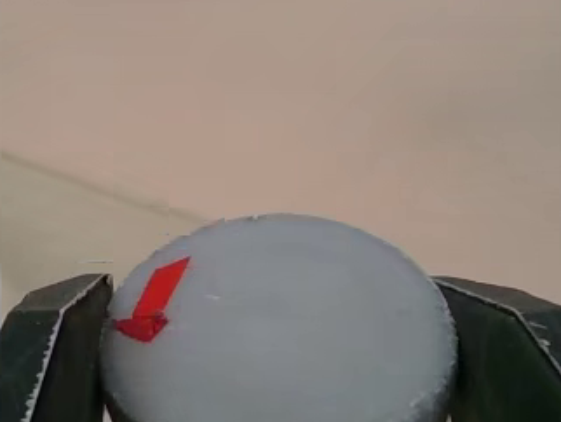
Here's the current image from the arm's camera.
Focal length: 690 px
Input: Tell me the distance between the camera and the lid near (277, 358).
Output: 85 mm
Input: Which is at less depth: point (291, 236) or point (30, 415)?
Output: point (30, 415)
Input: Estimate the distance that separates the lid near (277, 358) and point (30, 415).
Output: 33 mm
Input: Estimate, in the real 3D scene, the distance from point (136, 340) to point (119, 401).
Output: 9 mm
